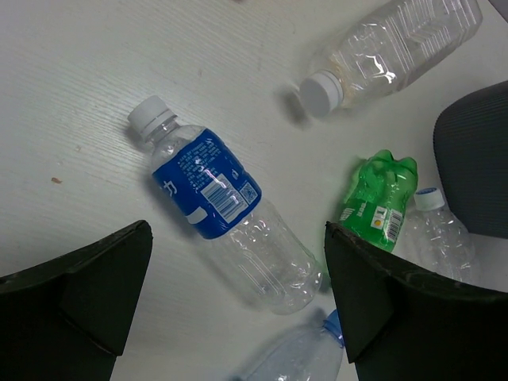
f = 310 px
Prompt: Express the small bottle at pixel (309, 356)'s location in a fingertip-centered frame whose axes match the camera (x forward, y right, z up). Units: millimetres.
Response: 187, 73, -161

